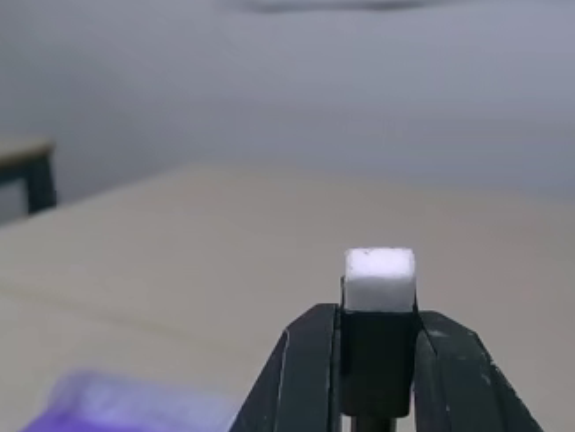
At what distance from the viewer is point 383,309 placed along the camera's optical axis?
0.368 feet

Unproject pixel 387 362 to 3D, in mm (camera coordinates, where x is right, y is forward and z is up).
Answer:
(17, 114, -24)

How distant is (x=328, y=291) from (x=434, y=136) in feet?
2.529

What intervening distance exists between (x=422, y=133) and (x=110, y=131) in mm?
869

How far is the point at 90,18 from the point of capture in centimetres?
179.3

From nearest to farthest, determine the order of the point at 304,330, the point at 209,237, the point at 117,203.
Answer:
the point at 304,330
the point at 209,237
the point at 117,203

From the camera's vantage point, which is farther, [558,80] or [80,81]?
[80,81]

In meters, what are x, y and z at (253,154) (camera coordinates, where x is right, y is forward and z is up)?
(-0.079, 1.637, 0.140)

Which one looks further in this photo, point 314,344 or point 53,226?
point 53,226

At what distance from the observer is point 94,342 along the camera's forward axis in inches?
23.70

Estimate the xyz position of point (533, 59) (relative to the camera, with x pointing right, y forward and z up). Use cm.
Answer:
(43.9, 125.6, 27.8)

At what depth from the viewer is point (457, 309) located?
645 mm

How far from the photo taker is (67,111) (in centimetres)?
192.3

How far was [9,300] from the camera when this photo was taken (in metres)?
0.698

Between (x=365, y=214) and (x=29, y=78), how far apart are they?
1.354 m

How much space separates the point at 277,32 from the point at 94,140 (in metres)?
0.652

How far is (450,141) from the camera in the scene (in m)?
1.374

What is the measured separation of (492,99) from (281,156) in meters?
0.495

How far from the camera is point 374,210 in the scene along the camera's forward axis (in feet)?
3.210

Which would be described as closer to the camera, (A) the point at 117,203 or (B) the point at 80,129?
(A) the point at 117,203

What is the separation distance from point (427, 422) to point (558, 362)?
19.56 inches

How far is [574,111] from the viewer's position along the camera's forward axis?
123.9 centimetres

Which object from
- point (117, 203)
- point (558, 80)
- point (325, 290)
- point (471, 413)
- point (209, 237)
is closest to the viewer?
point (471, 413)
